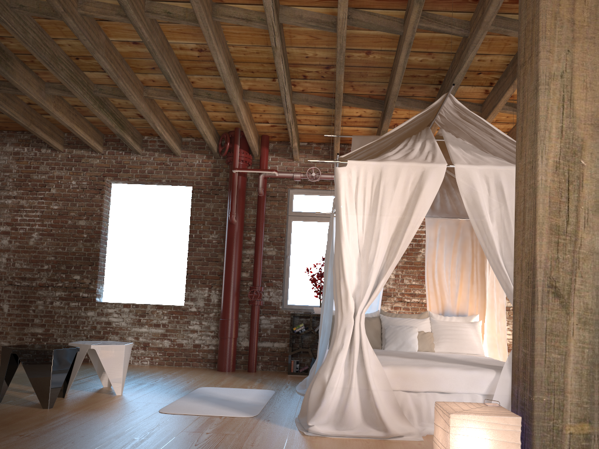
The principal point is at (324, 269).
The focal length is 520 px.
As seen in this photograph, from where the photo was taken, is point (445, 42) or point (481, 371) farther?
point (445, 42)

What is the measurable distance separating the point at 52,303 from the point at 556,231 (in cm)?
726

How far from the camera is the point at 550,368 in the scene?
224 centimetres

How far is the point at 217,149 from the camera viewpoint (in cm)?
743

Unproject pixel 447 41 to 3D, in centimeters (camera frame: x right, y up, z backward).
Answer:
(116, 217, -492)

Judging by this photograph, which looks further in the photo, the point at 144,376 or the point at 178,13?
the point at 144,376

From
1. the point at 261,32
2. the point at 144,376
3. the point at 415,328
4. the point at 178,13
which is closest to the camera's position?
the point at 178,13

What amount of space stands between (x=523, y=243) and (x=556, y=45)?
0.91 m

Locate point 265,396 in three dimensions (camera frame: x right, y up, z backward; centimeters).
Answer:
(-61, -130, -528)

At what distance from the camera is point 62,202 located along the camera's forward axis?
763 cm

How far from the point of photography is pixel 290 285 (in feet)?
24.9

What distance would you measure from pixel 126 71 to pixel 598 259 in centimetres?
514

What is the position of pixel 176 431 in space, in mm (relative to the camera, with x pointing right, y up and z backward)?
(-1068, -1169, -3720)

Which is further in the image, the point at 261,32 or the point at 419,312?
the point at 419,312

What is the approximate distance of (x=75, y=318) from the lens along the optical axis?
749cm

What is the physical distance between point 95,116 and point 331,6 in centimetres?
408

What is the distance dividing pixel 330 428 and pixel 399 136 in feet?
8.09

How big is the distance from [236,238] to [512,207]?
424 centimetres

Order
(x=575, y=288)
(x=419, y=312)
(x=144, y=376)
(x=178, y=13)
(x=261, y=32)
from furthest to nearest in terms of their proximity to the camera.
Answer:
(x=419, y=312)
(x=144, y=376)
(x=261, y=32)
(x=178, y=13)
(x=575, y=288)

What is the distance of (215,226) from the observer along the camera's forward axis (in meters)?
7.58

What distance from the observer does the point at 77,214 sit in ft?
25.0

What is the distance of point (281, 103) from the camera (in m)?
6.19

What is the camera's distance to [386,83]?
18.9 feet
